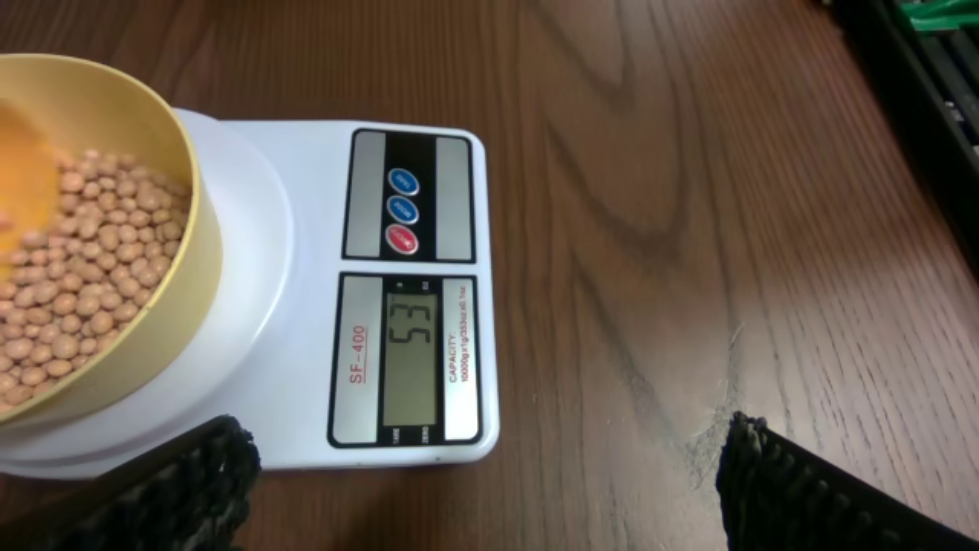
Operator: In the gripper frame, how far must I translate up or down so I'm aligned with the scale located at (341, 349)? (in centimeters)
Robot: 3.6 down
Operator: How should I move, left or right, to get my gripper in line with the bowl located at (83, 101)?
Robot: left
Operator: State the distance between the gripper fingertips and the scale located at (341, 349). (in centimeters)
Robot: 10.9
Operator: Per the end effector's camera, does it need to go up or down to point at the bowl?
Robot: up
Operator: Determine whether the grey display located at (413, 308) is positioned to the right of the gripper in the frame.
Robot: No
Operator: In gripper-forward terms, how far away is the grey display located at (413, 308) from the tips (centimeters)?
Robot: 10.4
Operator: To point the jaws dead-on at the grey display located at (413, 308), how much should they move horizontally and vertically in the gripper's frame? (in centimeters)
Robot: 3.1 to the left and 2.8 down
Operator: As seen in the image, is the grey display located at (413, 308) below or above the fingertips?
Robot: Above
